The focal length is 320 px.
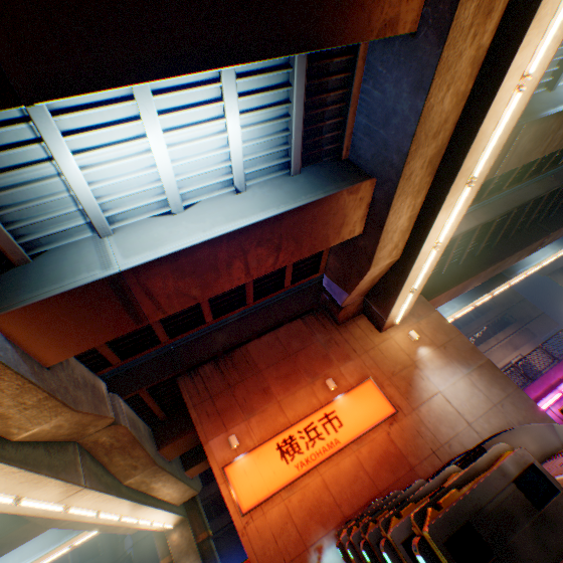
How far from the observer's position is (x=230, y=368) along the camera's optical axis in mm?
13686

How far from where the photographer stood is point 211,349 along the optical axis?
47.1 feet

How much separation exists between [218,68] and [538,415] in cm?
1589

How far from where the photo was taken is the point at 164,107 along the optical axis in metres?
6.85

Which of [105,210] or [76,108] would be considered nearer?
[76,108]

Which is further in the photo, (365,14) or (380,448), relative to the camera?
(380,448)

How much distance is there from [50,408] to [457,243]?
22571mm

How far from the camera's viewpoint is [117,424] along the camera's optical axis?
37.3 ft

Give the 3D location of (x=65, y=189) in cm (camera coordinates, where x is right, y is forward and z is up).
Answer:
(-456, 690, 193)

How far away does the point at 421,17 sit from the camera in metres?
6.54

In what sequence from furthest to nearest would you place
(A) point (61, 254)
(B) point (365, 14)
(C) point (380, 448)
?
(C) point (380, 448) > (A) point (61, 254) > (B) point (365, 14)

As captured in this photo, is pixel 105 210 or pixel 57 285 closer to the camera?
pixel 57 285

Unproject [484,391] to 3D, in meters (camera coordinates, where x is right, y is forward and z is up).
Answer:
(8.39, 13.11, -4.58)

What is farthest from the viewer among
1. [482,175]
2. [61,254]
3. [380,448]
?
[380,448]

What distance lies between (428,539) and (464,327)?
1845 inches

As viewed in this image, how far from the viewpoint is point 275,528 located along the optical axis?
10.1 metres

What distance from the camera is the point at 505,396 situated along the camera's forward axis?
1298 cm

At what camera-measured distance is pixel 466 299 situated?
27.4m

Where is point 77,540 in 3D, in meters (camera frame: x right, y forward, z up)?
(-11.40, 17.39, -14.54)

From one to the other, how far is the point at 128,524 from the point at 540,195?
31460 mm

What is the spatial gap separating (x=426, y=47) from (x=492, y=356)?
4541 cm

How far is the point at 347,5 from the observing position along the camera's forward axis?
5.79 metres

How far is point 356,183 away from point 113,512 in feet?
51.7
